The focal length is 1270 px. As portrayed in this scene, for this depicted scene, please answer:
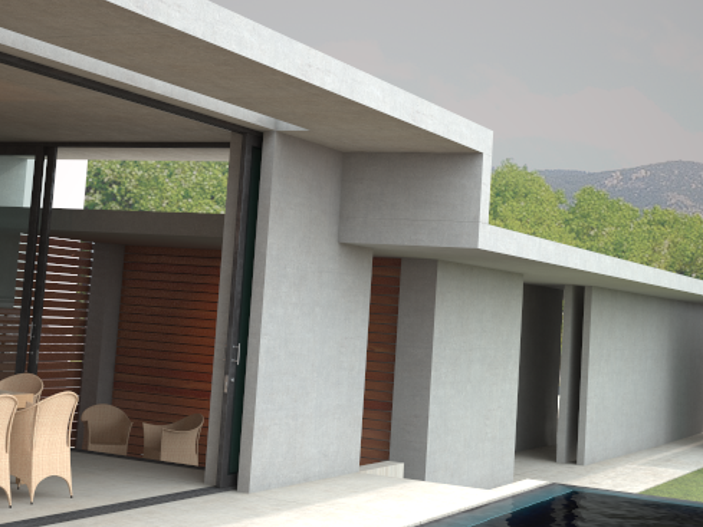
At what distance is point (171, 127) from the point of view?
11.8 metres

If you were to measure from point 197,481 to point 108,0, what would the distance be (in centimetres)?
603

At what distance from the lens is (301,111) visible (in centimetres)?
1031

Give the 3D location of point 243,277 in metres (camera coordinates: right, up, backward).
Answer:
(-0.99, -0.13, -11.63)

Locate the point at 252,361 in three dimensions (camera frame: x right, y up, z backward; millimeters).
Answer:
(-898, -874, -11534)

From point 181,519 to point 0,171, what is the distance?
18.5ft

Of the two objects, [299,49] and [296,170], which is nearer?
[299,49]

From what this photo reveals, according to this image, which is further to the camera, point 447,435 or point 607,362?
point 607,362

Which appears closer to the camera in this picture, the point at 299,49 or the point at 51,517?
the point at 299,49

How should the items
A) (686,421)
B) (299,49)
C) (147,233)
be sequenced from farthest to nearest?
(686,421)
(147,233)
(299,49)

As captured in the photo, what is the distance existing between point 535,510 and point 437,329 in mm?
3935

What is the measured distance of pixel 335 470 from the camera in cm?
1303

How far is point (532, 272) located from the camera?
17.3m

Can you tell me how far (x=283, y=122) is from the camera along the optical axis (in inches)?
455

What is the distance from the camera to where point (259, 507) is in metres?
10.7

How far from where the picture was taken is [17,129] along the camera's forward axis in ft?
42.0

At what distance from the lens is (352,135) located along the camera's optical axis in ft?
38.0

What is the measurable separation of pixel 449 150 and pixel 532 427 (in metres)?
12.6

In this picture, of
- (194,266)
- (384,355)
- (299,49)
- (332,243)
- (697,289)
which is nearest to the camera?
(299,49)

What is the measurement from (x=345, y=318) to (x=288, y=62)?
485cm

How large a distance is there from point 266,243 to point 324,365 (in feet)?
5.67

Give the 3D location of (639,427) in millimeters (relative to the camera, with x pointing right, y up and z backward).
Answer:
(5541, -3137, -25031)

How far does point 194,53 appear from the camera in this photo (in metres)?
8.14
